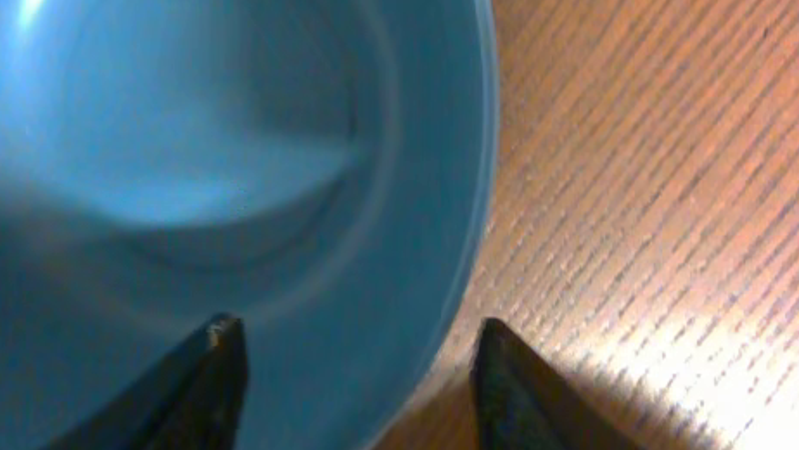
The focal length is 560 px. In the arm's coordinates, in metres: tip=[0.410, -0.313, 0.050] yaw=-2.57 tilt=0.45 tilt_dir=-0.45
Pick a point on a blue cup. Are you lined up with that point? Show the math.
Blue cup: at (153, 73)
Spot straight below the gripper: (405, 278)
Offset right in the image ≈ -0.075 m
Offset up in the image ≈ 0.055 m
Image right, in the arm's axes = (cos(yaw), sin(yaw)) = (cos(-2.57), sin(-2.57)) = (-0.841, -0.541)
Image up, in the arm's axes = (-sin(yaw), cos(yaw)) = (0.541, -0.841)
Move = offset right × image right + offset up × image up = -0.075 × (-0.841, -0.541) + 0.055 × (0.541, -0.841) = (0.093, -0.006) m
Target = tip + move = (0.410, -0.313) + (0.093, -0.006) = (0.503, -0.319) m
Distance to move = √(0.093² + (-0.006)²) = 0.093 m
Lined up (within 0.02 m)? 0.093 ≥ 0.02, so no
